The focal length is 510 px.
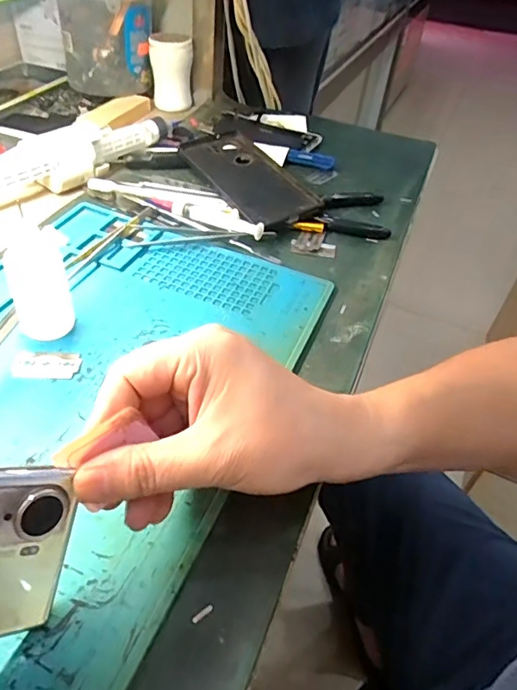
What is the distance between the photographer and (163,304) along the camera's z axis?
0.381m

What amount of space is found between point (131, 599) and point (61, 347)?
17.3 cm

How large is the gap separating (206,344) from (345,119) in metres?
2.058

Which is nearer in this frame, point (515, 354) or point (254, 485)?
point (254, 485)

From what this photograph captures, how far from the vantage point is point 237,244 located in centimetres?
44.0

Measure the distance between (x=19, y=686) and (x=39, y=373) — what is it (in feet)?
0.555

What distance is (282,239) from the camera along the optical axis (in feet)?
1.490

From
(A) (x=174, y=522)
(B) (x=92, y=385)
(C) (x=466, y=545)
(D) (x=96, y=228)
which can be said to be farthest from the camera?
(C) (x=466, y=545)

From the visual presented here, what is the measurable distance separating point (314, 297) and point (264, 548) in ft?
0.652

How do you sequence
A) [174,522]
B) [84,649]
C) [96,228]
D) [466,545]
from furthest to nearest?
[466,545] → [96,228] → [174,522] → [84,649]

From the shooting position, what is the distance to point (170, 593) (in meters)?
0.239

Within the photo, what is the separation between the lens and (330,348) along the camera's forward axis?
366 mm

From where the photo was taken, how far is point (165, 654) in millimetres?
222

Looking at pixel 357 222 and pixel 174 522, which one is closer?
pixel 174 522

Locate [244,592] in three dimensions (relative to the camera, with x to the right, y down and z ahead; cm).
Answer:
(-0.7, 11.5, 24.6)

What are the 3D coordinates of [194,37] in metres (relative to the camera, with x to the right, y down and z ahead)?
(-0.080, -0.382, 0.618)

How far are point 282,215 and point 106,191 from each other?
0.556ft

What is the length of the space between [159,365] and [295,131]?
488mm

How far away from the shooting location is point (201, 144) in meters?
0.539

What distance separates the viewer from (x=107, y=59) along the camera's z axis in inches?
23.63

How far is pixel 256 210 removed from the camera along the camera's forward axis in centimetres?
46.3

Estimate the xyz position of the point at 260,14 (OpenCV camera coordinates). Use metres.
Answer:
(0.002, -0.391, 0.591)

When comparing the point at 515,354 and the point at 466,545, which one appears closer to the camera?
the point at 515,354
